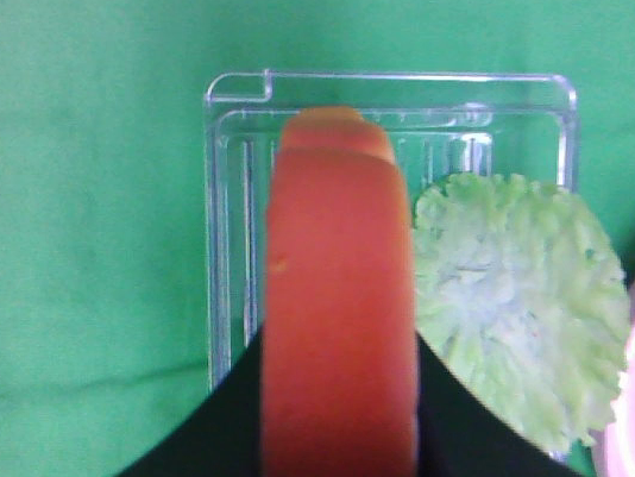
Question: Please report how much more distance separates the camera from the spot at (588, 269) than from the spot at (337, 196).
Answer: Roughly 13.2 centimeters

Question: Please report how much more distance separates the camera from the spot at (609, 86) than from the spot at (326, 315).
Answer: Roughly 19.3 centimeters

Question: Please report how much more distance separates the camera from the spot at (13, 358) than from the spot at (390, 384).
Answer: Roughly 16.0 centimeters

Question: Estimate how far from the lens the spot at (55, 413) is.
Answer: Roughly 23.7 centimeters

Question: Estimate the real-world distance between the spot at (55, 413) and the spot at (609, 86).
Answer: Roughly 27.4 centimeters

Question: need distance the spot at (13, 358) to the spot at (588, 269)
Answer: Roughly 21.5 centimeters

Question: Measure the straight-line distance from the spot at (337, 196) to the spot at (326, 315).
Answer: Roughly 1.5 centimeters

